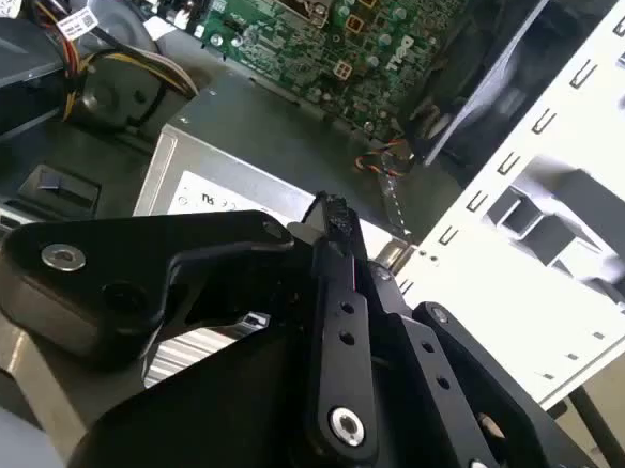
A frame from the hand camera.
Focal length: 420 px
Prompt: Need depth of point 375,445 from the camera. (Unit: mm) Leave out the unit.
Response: 61

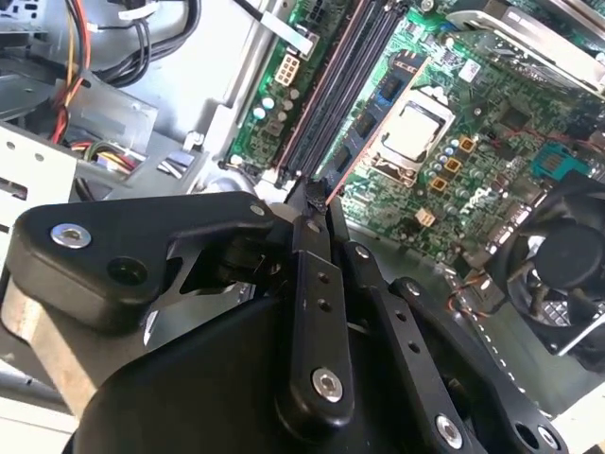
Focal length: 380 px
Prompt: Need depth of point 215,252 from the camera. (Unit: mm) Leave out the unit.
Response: 103

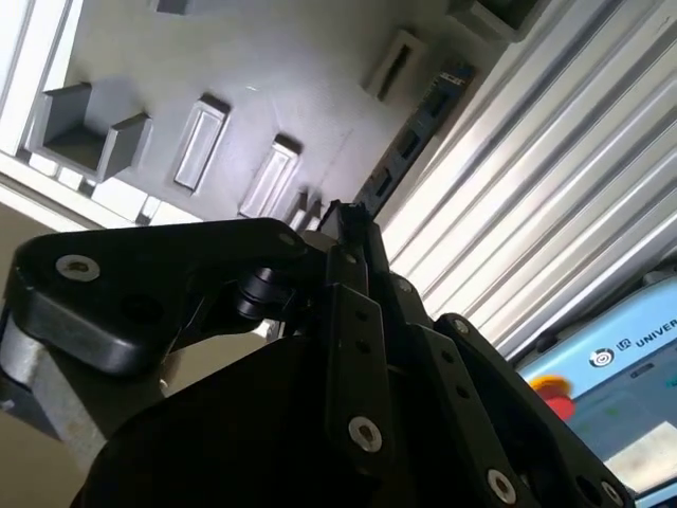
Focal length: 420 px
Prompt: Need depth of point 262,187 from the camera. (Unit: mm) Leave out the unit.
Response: 259

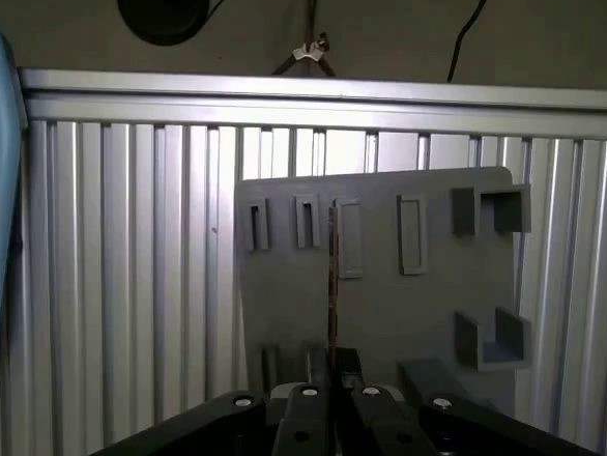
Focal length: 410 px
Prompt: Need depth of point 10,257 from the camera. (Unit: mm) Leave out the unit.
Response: 302

